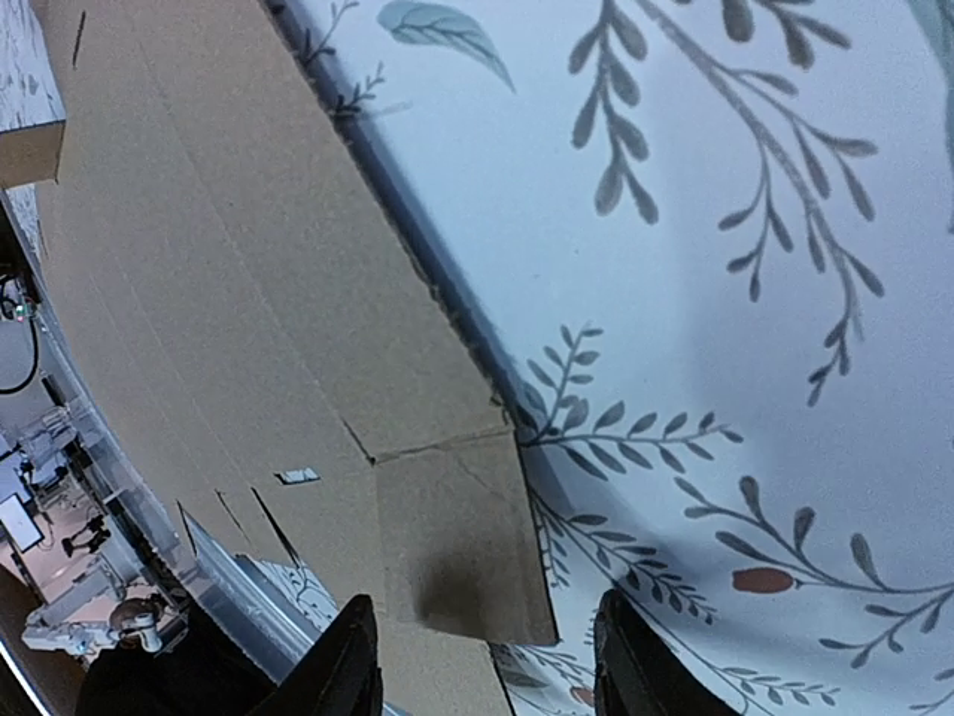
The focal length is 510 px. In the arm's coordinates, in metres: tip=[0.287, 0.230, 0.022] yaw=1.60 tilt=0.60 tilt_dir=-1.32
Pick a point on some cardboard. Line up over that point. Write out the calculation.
Cardboard: at (257, 328)
Where the gripper would land: (485, 618)
Offset right in the image ≈ -0.075 m
Offset up in the image ≈ 0.038 m
Image right, in the arm's axes = (cos(yaw), sin(yaw)) = (cos(1.60), sin(1.60)) = (-0.029, 1.000)
Image up, in the arm's axes = (-sin(yaw), cos(yaw)) = (-1.000, -0.029)
Move = offset right · image right + offset up · image up = -0.075 · (-0.029, 1.000) + 0.038 · (-1.000, -0.029) = (-0.036, -0.076) m
New position = tip + move = (0.287, 0.230) + (-0.036, -0.076) = (0.251, 0.154) m
Distance to move = √((-0.036)² + (-0.076)²) = 0.084 m
Lined up to begin with (within 0.02 m)? 0.084 ≥ 0.02, so no
